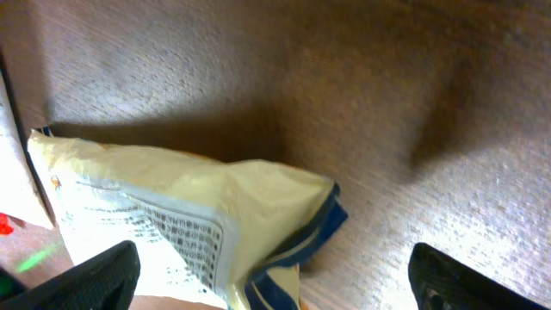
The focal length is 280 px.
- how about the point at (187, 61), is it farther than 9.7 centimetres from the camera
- yep
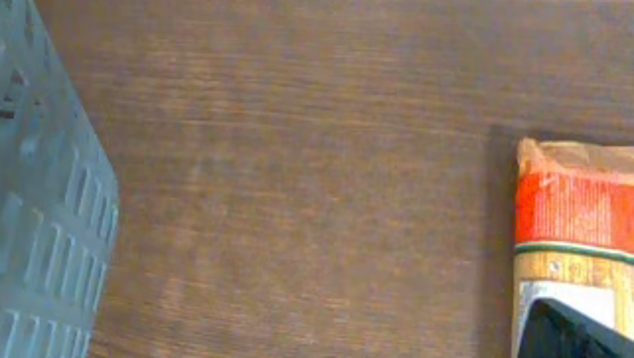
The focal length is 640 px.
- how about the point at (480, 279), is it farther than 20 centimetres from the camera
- yep
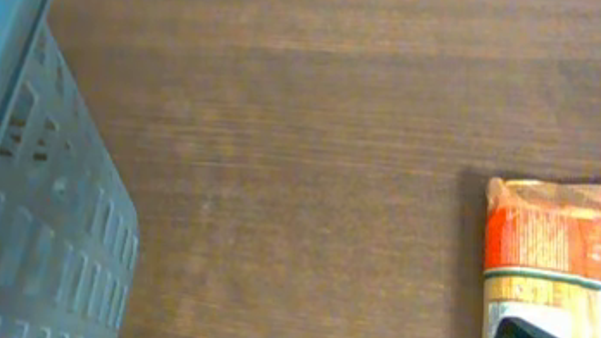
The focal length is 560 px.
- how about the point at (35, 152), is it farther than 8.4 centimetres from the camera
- yep
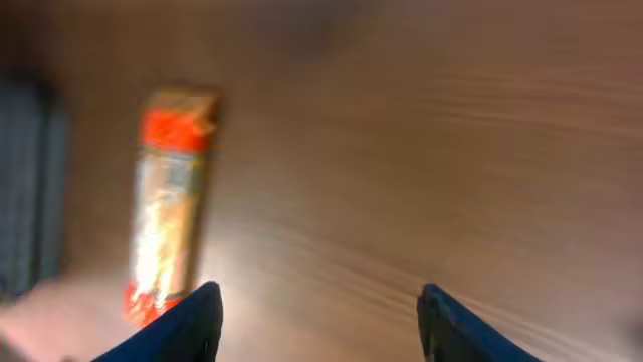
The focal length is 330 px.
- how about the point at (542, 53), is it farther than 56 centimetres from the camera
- nope
